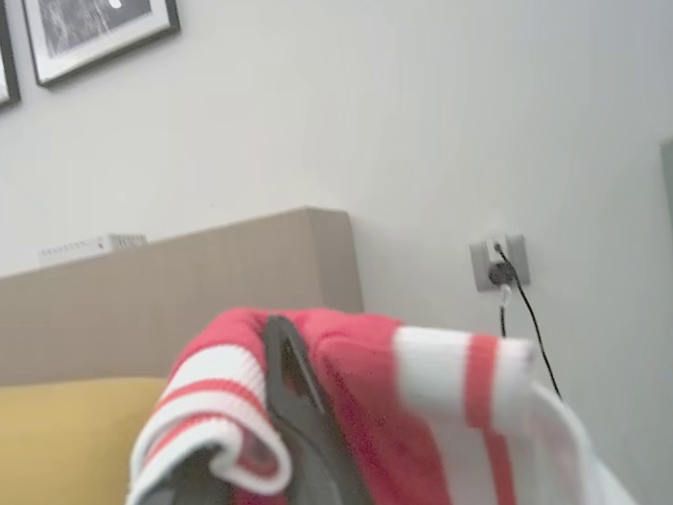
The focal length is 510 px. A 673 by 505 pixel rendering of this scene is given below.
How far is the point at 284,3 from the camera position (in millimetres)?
1071

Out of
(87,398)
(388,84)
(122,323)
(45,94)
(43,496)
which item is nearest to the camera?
(43,496)

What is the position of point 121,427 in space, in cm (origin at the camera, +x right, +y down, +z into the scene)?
(-26.6, 21.7, 59.0)

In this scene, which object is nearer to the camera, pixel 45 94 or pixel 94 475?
pixel 94 475

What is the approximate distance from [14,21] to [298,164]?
874 mm

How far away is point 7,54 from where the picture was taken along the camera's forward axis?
1.224 m

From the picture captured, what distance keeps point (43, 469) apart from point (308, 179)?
724mm

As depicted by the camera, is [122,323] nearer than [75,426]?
No

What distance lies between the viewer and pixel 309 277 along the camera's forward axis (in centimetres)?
78.0

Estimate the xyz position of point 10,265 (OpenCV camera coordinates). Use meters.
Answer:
(-0.874, 0.029, 1.256)

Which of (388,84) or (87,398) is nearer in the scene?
(87,398)

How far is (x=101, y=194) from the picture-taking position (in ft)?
3.891

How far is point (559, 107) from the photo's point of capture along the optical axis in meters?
0.960

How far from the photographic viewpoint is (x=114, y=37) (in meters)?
1.143

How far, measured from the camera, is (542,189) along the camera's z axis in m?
0.969

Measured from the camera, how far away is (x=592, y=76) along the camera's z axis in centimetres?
94.8

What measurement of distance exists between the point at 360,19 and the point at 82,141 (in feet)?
2.313

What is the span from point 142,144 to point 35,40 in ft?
1.358

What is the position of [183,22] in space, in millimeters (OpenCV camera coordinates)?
(-339, -512, 1125)

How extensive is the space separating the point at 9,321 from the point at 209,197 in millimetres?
493

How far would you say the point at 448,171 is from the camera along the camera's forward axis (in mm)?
1004

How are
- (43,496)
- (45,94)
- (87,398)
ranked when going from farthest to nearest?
(45,94)
(87,398)
(43,496)

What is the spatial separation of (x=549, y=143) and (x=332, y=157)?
384 mm
